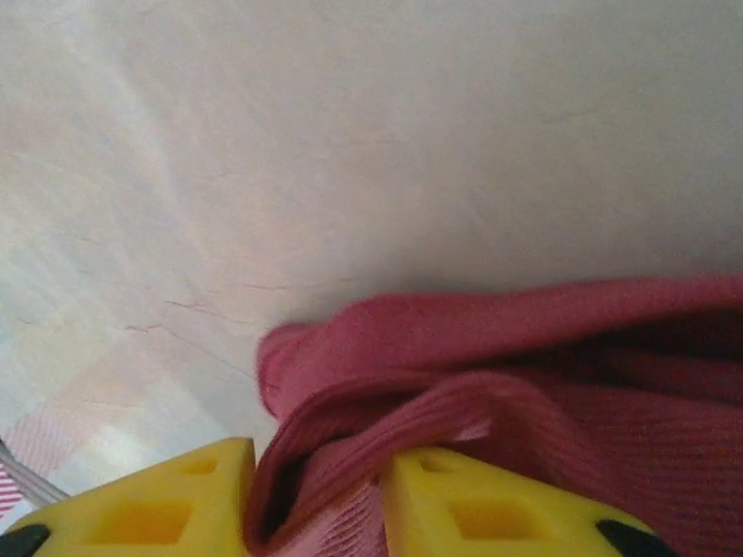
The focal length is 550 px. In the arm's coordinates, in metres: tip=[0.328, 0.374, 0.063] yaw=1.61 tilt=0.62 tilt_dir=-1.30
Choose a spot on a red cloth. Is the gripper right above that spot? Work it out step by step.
Red cloth: pixel (613, 391)
Where the gripper would land: (317, 466)
Gap right in the picture: about 0.037 m
Gap up in the picture: about 0.012 m
Picture right, in the arm's axes = (cos(yaw), sin(yaw)) = (cos(1.61), sin(1.61)) = (-0.039, 0.999)
Picture up, in the arm's axes = (-sin(yaw), cos(yaw)) = (-0.999, -0.039)
Move = gap right * picture right + gap up * picture up = 0.037 * (-0.039, 0.999) + 0.012 * (-0.999, -0.039) = (-0.013, 0.036) m
Goal = tip + move = (0.328, 0.374) + (-0.013, 0.036) = (0.315, 0.410) m
Distance to move = sqrt((-0.013)^2 + 0.036^2) = 0.038 m
Lined up (within 0.02 m)? 0.038 >= 0.02, so no
